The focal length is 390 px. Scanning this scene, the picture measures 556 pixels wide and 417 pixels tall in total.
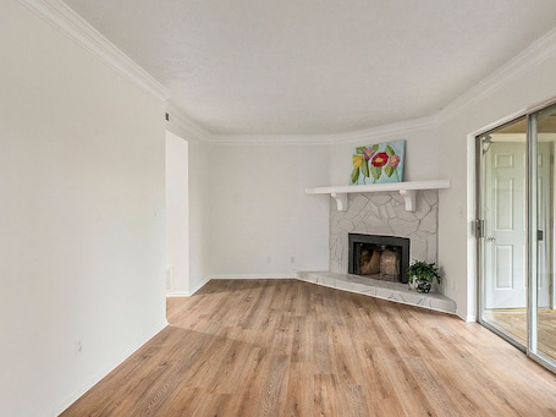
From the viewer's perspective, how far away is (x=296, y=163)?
679 cm

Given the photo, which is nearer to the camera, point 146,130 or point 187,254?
point 146,130

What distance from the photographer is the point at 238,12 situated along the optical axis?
2410 millimetres

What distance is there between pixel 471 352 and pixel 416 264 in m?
1.87

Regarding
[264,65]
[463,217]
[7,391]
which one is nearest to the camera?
[7,391]

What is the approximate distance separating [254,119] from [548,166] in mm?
3613

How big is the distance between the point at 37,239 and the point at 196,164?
3.75 metres

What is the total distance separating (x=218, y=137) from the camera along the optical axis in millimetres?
6733

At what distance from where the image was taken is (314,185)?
678 centimetres

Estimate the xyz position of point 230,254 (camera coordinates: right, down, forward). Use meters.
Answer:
(-0.81, 0.81, 6.83)

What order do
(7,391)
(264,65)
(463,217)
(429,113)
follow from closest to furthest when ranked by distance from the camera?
1. (7,391)
2. (264,65)
3. (463,217)
4. (429,113)

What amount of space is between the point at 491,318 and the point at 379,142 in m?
3.05

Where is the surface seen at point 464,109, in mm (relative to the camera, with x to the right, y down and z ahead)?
(2073, -1096, 4165)

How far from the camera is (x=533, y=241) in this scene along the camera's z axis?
307cm

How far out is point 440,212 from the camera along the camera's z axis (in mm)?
4944

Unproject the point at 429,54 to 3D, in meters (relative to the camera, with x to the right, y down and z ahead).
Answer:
(1.20, -1.21, 2.99)

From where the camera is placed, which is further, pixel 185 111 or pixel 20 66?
pixel 185 111

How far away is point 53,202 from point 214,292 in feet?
11.8

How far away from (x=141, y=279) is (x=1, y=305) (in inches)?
64.8

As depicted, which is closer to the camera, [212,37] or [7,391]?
[7,391]

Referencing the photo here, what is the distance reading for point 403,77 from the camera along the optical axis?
3558 mm

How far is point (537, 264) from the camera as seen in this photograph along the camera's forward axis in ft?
9.94

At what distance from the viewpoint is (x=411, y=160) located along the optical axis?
546 cm
